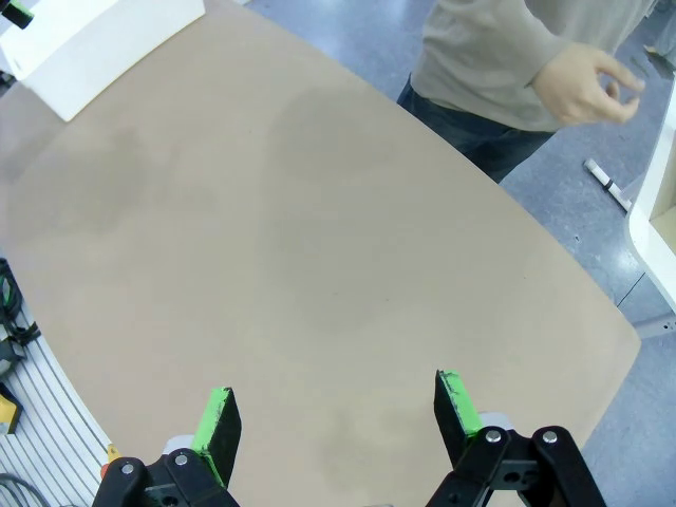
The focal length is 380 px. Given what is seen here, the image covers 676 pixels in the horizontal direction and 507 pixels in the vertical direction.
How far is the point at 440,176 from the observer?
48.5cm

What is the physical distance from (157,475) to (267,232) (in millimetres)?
396

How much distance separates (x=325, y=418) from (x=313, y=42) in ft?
6.386

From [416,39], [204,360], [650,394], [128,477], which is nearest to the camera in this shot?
[128,477]

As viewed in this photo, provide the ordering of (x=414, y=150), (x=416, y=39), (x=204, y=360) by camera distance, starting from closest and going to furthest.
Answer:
(x=204, y=360)
(x=414, y=150)
(x=416, y=39)

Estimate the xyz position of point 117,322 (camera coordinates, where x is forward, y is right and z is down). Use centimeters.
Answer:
(43.3, -28.0, 7.7)

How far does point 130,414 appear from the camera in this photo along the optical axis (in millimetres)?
402

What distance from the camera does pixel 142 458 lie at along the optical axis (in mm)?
387

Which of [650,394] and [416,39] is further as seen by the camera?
[416,39]

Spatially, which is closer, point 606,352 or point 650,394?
point 606,352

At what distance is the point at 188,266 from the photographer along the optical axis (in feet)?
1.484

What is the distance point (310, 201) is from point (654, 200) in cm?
57.1

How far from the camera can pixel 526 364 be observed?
0.417 metres

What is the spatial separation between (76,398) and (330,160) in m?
0.574

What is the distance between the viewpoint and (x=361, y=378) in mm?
416

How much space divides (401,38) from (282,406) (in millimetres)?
2022

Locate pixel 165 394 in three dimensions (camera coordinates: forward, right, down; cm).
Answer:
(41.0, -20.4, 15.8)

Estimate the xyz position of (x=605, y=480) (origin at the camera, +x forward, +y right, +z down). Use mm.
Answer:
(1108, 1117, 899)

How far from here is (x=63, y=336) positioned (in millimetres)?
427

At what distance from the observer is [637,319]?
1297 millimetres

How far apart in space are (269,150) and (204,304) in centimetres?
22.0

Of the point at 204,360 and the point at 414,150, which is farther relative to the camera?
the point at 414,150

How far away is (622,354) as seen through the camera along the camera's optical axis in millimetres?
417
